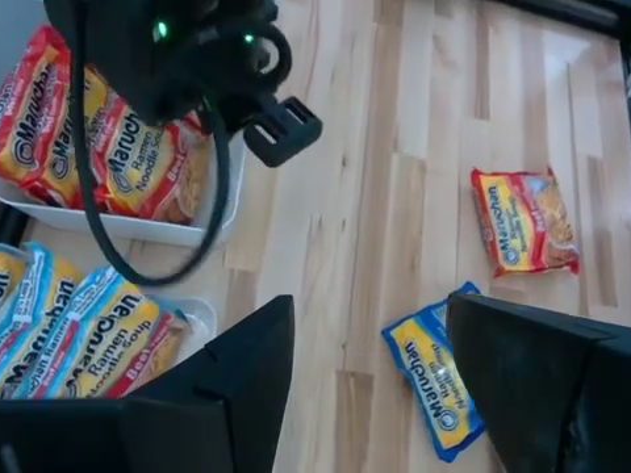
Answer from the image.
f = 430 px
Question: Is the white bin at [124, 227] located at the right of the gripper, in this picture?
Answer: nope

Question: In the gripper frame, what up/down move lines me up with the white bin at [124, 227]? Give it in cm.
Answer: down by 6.7

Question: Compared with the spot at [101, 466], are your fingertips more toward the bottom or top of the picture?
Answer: top

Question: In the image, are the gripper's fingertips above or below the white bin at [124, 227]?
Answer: below

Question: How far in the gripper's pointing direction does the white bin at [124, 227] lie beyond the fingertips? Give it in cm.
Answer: 27.3

